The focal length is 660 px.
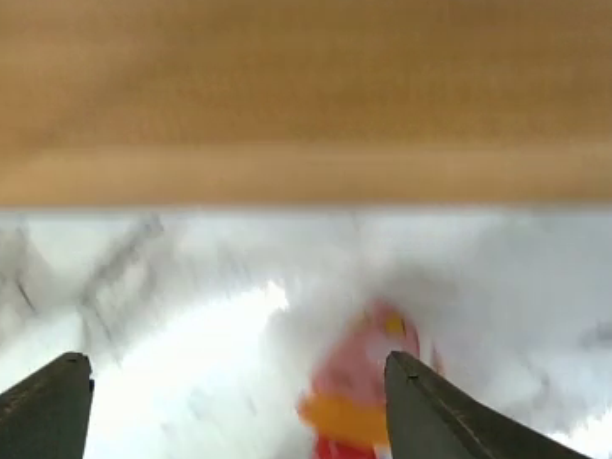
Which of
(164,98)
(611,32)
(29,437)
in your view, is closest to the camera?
(29,437)

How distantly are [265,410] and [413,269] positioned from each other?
73 millimetres

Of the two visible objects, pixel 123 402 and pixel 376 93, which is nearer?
pixel 376 93

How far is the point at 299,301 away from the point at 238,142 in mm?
60

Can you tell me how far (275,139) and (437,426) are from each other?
14.5cm

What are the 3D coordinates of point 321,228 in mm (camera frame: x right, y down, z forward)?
(5, 0, 237)

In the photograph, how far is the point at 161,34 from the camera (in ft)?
0.781

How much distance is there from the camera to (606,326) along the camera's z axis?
21.9cm

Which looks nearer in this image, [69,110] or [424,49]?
[424,49]

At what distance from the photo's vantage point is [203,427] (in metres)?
0.239

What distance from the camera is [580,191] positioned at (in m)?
0.213

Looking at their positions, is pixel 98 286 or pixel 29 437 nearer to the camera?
pixel 29 437

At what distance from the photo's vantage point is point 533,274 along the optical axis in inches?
8.83

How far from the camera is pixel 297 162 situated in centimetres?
22.7

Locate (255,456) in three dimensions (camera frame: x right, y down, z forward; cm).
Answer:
(-1.8, 8.3, 23.5)

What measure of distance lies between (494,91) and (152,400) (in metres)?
0.162

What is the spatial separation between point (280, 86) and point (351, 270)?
6.8 cm

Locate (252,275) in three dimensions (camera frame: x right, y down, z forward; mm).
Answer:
(-20, 17, 240)

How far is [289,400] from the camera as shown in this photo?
23.5cm

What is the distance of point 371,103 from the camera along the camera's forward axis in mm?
224

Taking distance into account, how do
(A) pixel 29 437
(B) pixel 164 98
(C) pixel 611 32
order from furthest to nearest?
(B) pixel 164 98 → (C) pixel 611 32 → (A) pixel 29 437

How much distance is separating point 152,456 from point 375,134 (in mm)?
143

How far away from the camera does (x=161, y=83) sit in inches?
9.33
